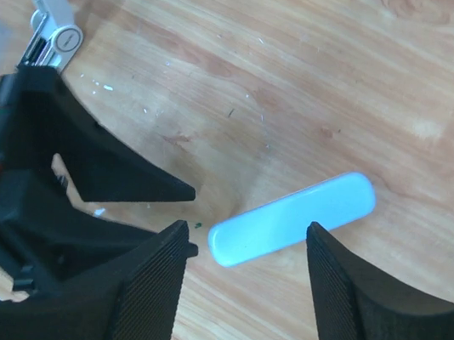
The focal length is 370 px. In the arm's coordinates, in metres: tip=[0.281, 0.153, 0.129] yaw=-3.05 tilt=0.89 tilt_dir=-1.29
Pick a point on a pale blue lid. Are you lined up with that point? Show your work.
Pale blue lid: pixel (332, 203)
Where the gripper would land if it went straight down: (277, 213)
Gap right in the image ≈ 0.032 m
Gap up in the image ≈ 0.006 m
Image right, in the arm's axes = (cos(yaw), sin(yaw)) = (cos(-3.05), sin(-3.05)) = (-0.996, -0.091)
Image up, in the arm's axes = (-sin(yaw), cos(yaw)) = (0.091, -0.996)
Move = gap right × image right + gap up × image up = 0.032 × (-0.996, -0.091) + 0.006 × (0.091, -0.996) = (-0.031, -0.009) m
Target = tip + move = (0.281, 0.153) + (-0.031, -0.009) = (0.250, 0.144) m
Length of the move = √((-0.031)² + (-0.009)²) = 0.032 m
Lined up (within 0.02 m)? 0.032 ≥ 0.02, so no
